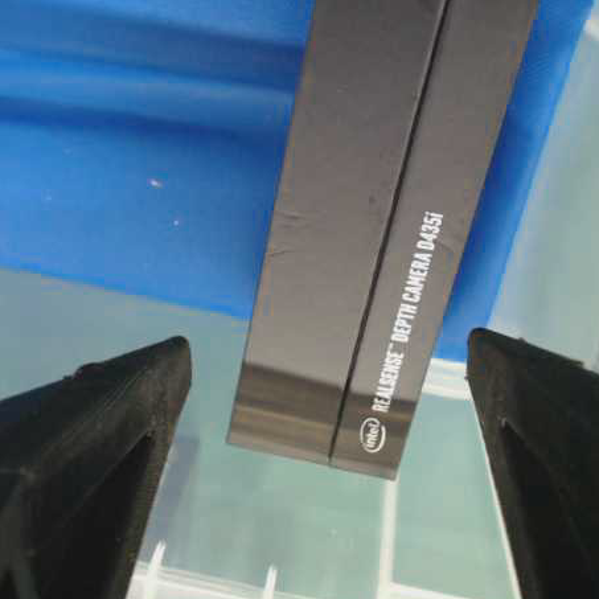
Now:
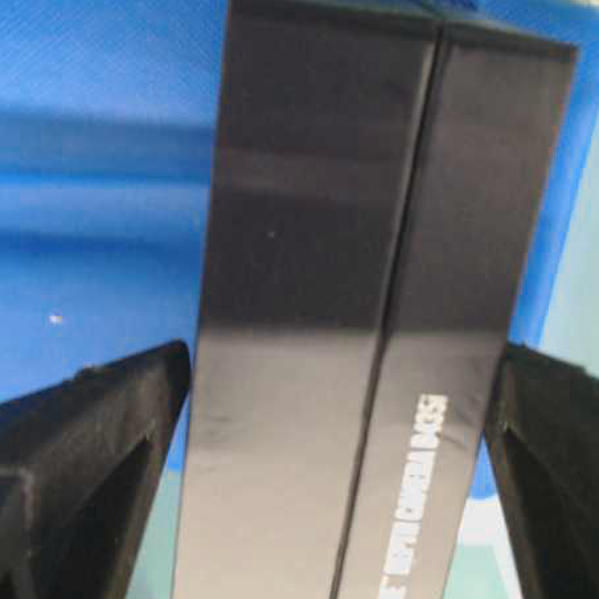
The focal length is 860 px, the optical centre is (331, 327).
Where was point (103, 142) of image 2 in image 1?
[205, 49]
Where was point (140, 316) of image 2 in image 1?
[217, 188]
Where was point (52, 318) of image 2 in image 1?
[150, 184]
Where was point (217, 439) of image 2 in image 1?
[288, 235]
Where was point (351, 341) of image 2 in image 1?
[384, 170]
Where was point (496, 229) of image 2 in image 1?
[483, 100]
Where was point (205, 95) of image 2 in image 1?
[285, 20]
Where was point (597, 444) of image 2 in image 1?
on the gripper
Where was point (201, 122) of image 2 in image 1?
[280, 40]
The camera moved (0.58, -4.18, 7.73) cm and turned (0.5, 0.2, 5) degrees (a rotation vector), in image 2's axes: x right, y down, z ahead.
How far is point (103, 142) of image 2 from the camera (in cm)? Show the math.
Match in image 1: (205, 49)
Lens distortion: small
Corrected for the turn = (205, 49) rotated by (-0.5, -0.2, -5) degrees = (179, 69)
Parallax in x = 179 − 103 = 76 px
Pixels from centre = 179 − 331 = -152 px
Depth = (focal length × move right − pixels from centre × move ahead) ÷ parallax = (860 × 0.58 − (-152) × 7.73) ÷ 76 = (498.8 − (-1174.96)) ÷ 76 = 1673.76 ÷ 76 = 22.0 cm
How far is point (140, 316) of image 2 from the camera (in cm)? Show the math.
Match in image 1: (217, 188)
Lens distortion: small
Corrected for the turn = (217, 188) rotated by (-0.5, -0.2, -5) degrees = (203, 206)
Parallax in y = 206 − 316 = -110 px
Pixels from centre = 206 − 327 = -121 px
Depth = (focal length × move down − pixels from centre × move ahead) ÷ parallax = (860 × (-4.18) − (-121) × 7.73) ÷ (-110) = (-3594.8 − (-935.33)) ÷ (-110) = -2659.47 ÷ (-110) = 24.2 cm
